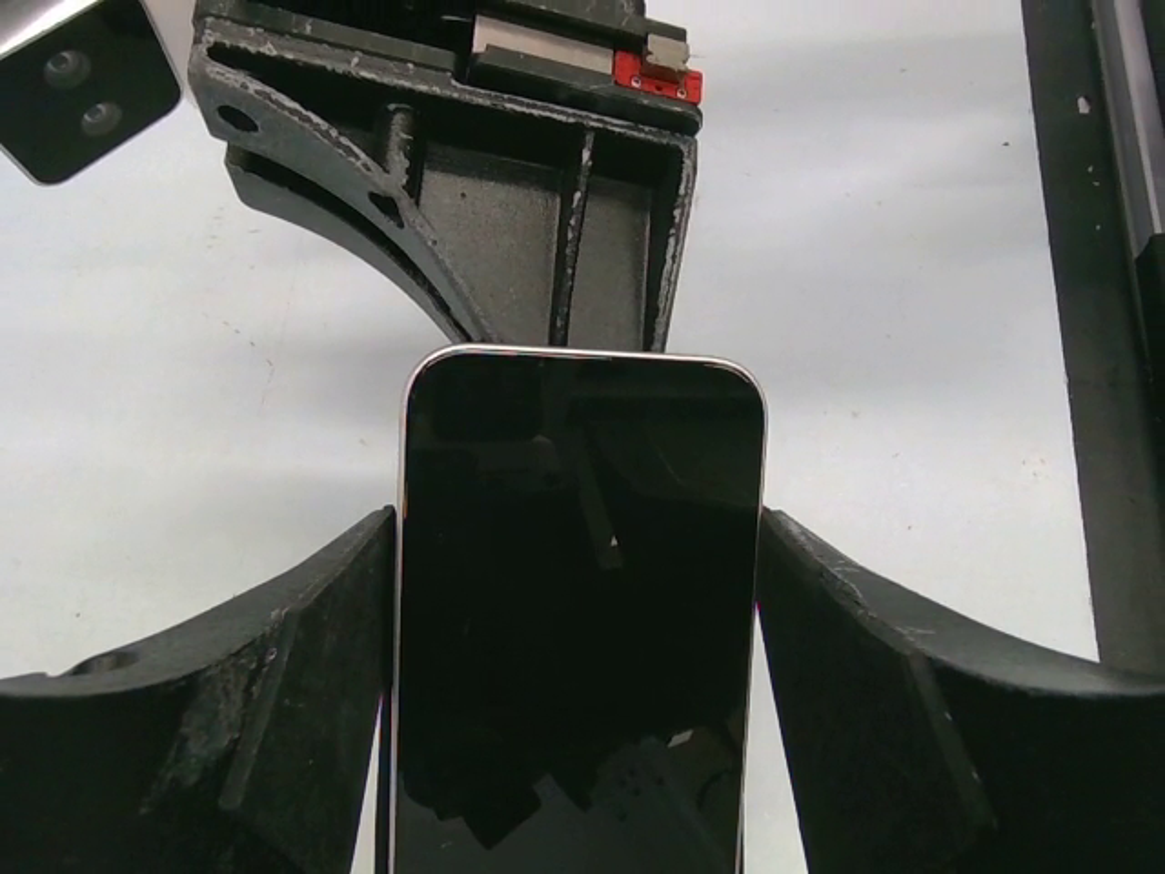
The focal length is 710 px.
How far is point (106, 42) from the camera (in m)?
0.170
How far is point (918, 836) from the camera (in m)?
0.076
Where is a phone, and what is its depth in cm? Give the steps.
Position in the image: (579, 487)
Edges: (396, 607), (752, 625)
Apparent size = √((752 - 396)² + (625 - 607)²) = 356 px
Real size ≈ 6.9 cm
Depth = focal length · real size / apparent size = 710 · 6.9 / 356 = 13.8 cm
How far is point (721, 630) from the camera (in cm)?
14.0
